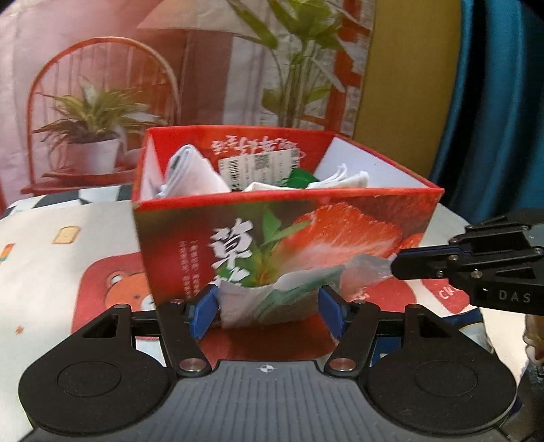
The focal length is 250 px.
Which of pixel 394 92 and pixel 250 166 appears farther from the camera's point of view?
pixel 394 92

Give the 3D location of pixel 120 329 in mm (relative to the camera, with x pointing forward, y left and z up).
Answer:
(70, 49, -34)

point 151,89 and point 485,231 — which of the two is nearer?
point 485,231

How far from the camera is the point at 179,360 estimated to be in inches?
2.38

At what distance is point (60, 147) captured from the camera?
0.446 meters

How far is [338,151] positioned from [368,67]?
0.440 metres

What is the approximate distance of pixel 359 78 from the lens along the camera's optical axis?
0.615 m

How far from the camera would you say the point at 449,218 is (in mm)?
484

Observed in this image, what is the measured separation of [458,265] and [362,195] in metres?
0.093

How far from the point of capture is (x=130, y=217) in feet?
1.133

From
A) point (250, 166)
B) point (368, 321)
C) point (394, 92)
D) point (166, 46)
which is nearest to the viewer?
point (368, 321)

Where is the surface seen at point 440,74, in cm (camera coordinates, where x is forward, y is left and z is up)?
(52.1, -52.0, 45.8)

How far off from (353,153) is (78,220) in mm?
445

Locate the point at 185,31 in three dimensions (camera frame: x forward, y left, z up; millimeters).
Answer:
(418, 182, 437)

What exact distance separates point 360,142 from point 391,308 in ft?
2.008

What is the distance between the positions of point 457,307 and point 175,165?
0.368m

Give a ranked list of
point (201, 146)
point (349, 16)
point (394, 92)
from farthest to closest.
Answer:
point (394, 92) → point (349, 16) → point (201, 146)

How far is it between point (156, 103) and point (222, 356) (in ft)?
1.780

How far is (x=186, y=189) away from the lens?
0.190 metres

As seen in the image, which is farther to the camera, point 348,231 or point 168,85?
point 168,85

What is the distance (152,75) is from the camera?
0.453 m

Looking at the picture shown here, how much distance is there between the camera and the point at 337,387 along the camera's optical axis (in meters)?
0.049

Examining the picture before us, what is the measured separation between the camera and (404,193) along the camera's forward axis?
20.8 centimetres
